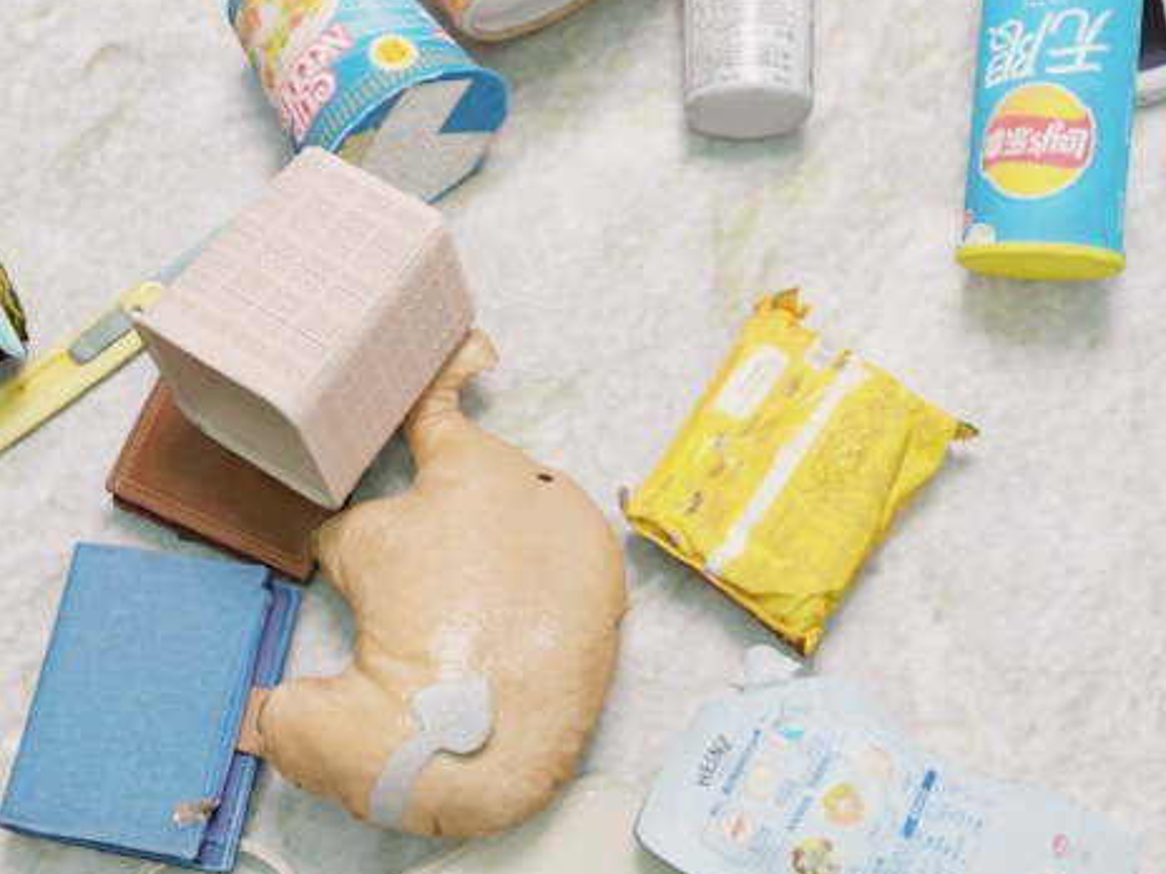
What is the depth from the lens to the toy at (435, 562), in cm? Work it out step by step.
Edges: (488, 335), (306, 792)
Real span across the view ≈ 20.6 cm
Span in the image = √((488 − 306)² + (792 − 335)²) = 492 px
Focal length ≈ 2310 px
Distance = focal length × real span / span in the image = 2310 × 20.6 / 492 = 96.7 cm
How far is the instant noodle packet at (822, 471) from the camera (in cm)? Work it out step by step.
Edges: (874, 365), (711, 584)
Real span across the view ≈ 11.7 cm
Span in the image = √((874 − 711)² + (584 − 365)²) = 273 px
Distance = focal length × real span / span in the image = 2310 × 11.7 / 273 = 99.0 cm
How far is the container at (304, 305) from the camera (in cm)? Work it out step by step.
Edges: (403, 190), (217, 443)
Real span across the view ≈ 13.0 cm
Span in the image = √((403 − 217)² + (443 − 190)²) = 314 px
Distance = focal length × real span / span in the image = 2310 × 13.0 / 314 = 95.6 cm
